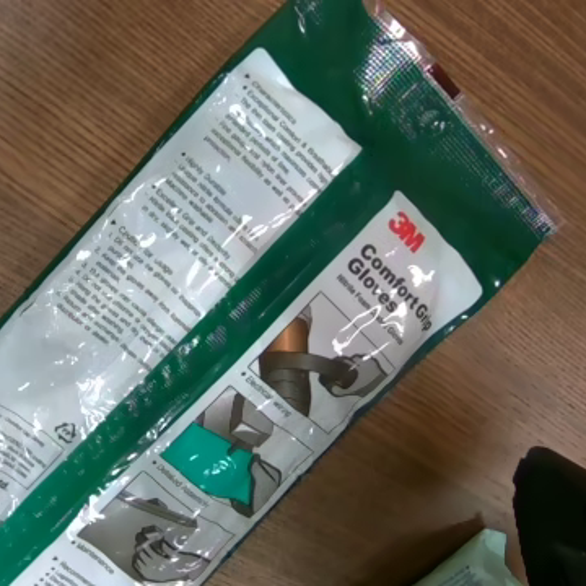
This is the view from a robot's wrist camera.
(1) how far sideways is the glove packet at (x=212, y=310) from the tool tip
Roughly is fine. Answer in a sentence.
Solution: The left/right gap between the gripper fingers and the glove packet at (x=212, y=310) measures 12 mm left.
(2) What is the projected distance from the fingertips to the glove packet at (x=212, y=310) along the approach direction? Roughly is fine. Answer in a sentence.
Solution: Looking down the gripper's axis, the fingertips are behind the glove packet at (x=212, y=310) by 98 mm.
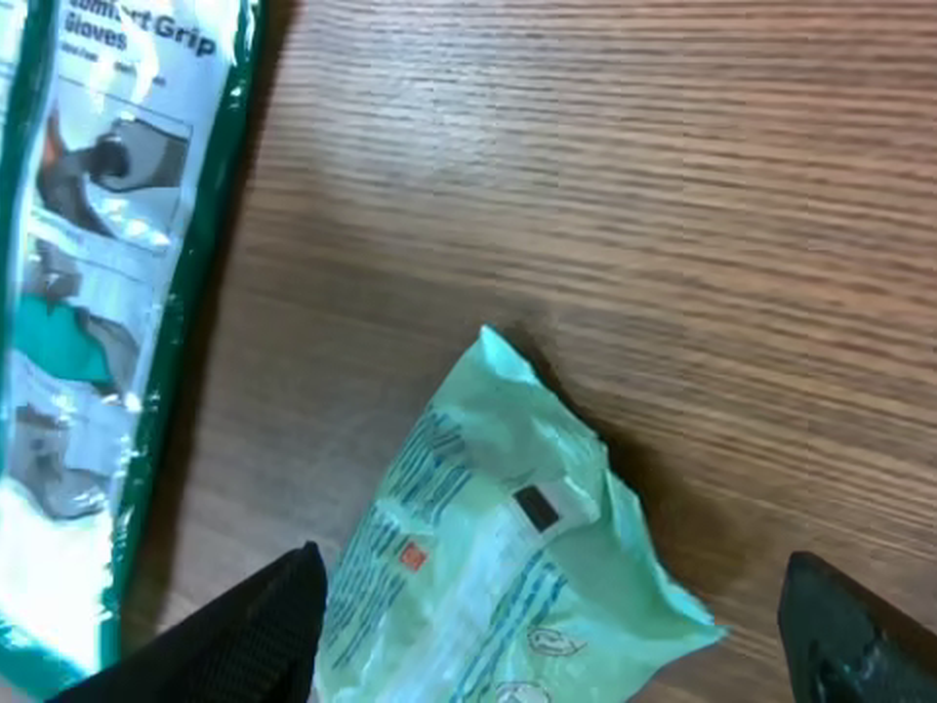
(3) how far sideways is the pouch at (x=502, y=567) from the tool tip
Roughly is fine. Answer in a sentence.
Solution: The left/right gap between the gripper fingers and the pouch at (x=502, y=567) measures 10 mm left.
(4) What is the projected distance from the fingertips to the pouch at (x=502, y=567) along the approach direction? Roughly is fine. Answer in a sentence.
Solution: Looking down the gripper's axis, the fingertips are behind the pouch at (x=502, y=567) by 23 mm.
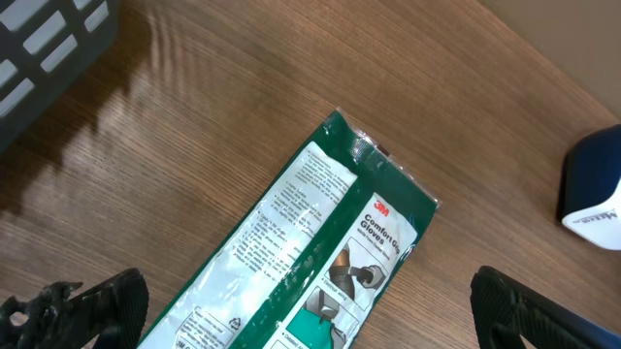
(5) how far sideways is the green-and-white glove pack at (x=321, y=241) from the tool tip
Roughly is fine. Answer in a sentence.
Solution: The left/right gap between the gripper fingers and the green-and-white glove pack at (x=321, y=241) measures 8 mm right.
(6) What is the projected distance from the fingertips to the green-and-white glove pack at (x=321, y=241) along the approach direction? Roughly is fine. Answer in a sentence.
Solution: Looking down the gripper's axis, the fingertips are behind the green-and-white glove pack at (x=321, y=241) by 132 mm.
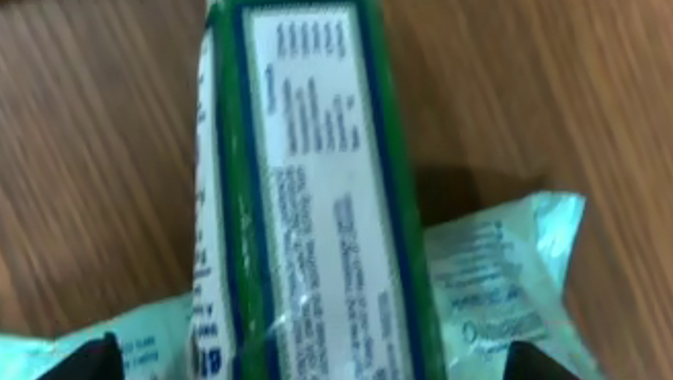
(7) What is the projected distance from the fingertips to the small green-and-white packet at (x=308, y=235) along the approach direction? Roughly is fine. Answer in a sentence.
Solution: Looking down the gripper's axis, the fingertips are behind the small green-and-white packet at (x=308, y=235) by 6 mm.
